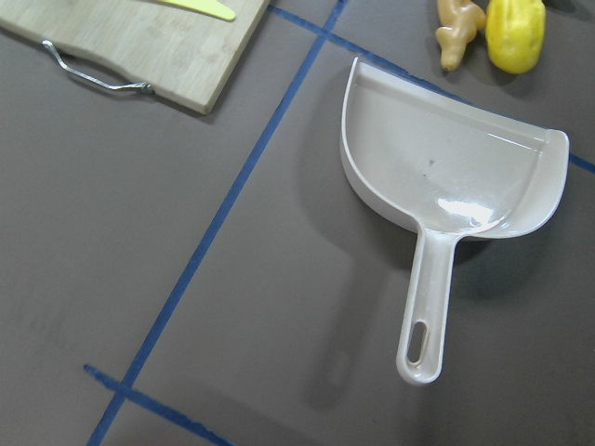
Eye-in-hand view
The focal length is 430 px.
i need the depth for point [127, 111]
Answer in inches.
16.6 inches
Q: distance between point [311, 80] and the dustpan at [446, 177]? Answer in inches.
6.7 inches
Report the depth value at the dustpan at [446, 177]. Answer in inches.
17.3 inches
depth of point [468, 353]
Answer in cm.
40.0 centimeters
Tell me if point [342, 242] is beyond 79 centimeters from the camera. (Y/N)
N
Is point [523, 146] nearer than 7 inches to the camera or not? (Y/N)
N
